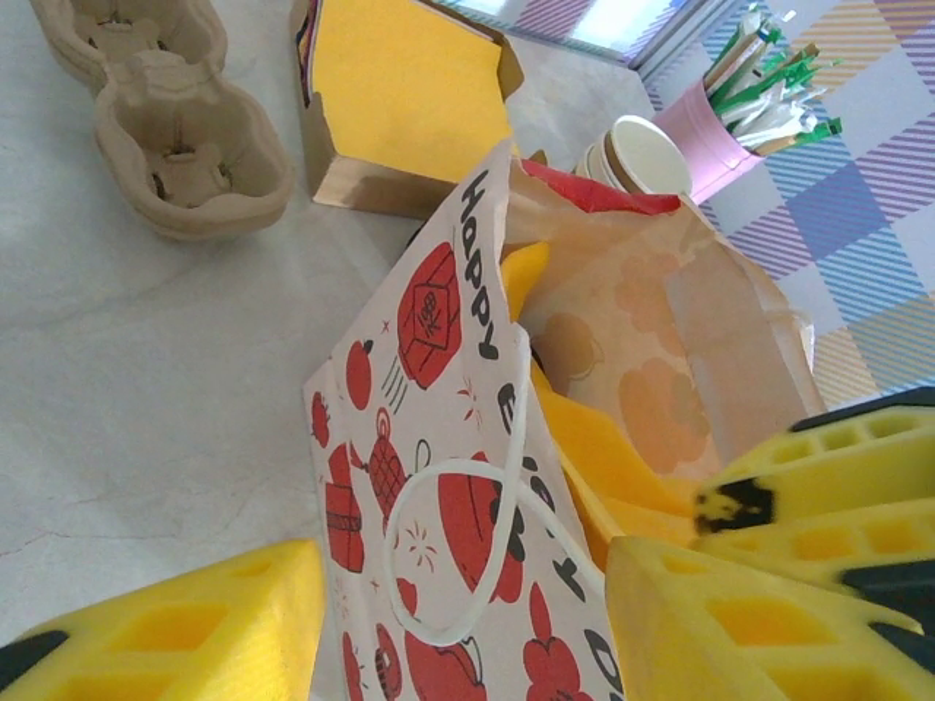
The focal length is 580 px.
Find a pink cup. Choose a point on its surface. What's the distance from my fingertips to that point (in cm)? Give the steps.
Where the fingertips would meet: pixel (464, 569), depth ≈ 9.3 cm
Pink cup: pixel (712, 152), depth ≈ 54.5 cm
Forward = object depth - fingertip depth = 54.5 - 9.3 = 45.2 cm
Right of the fingertips ≈ 24.1 cm
Down from the fingertips ≈ -22.6 cm
Distance = √(forward² + right² + down²) = √(45.2² + 24.1² + (-22.6)²) = 56.0 cm
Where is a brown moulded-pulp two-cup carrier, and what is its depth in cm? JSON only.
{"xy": [193, 152], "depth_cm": 39.4}
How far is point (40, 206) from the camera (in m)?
0.349
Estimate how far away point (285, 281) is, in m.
0.415
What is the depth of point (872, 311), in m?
0.674
